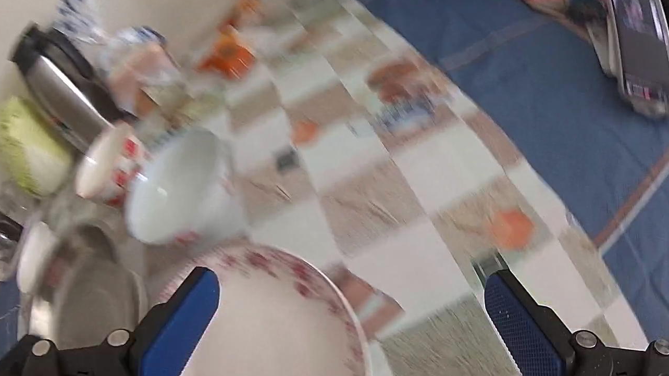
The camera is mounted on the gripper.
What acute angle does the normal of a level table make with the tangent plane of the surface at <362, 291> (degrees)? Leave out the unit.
90
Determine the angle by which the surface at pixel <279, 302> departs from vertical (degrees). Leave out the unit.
82
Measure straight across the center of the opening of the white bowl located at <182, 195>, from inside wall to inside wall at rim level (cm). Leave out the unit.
10.7
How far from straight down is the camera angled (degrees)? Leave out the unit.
37
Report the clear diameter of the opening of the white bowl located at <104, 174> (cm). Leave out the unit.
10.5
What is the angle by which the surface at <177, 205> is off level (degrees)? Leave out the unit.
20
